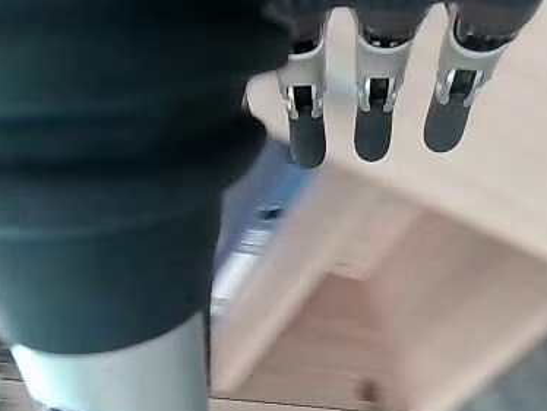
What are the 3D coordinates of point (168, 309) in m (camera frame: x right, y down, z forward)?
(-0.016, 0.016, 0.069)

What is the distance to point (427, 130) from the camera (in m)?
0.19

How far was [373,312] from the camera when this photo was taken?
723mm

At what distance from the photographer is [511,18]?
0.11 meters

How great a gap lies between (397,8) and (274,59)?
0.04 meters

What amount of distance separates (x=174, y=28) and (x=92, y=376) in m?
0.05

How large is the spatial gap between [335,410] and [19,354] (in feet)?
1.89

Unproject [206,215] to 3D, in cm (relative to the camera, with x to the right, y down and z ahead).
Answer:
(-1.0, 0.2, 6.8)

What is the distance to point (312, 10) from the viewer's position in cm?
9.3

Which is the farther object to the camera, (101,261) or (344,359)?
(344,359)

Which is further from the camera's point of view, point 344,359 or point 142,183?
point 344,359

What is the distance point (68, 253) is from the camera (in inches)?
2.30

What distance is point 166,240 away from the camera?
0.208 ft

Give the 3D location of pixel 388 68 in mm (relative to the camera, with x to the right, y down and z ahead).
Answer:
(38, -44, 162)

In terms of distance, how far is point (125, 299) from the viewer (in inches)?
2.51

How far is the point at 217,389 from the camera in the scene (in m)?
0.51

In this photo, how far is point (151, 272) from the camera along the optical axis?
64 millimetres

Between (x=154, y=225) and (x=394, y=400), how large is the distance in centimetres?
66.6

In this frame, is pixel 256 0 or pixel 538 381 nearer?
pixel 256 0

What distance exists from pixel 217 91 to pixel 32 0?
2.1cm
